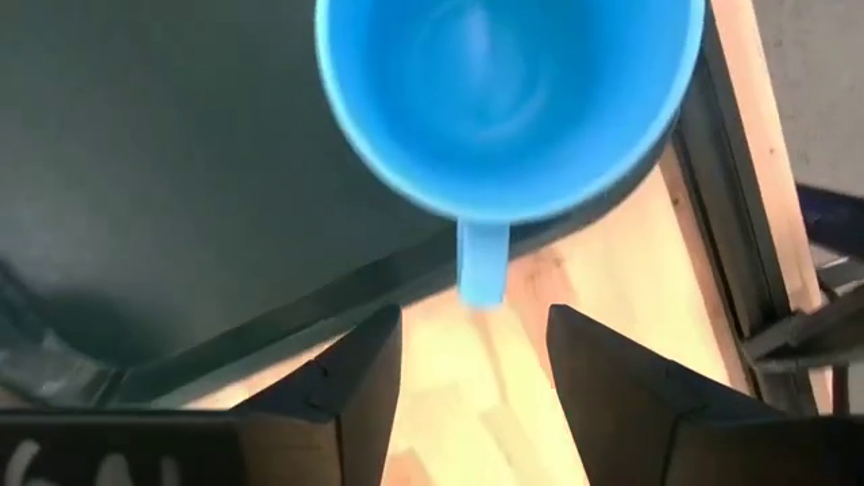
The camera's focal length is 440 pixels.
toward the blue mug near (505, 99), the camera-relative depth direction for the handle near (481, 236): farther
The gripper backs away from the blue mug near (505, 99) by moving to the left.
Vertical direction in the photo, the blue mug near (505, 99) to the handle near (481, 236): down.
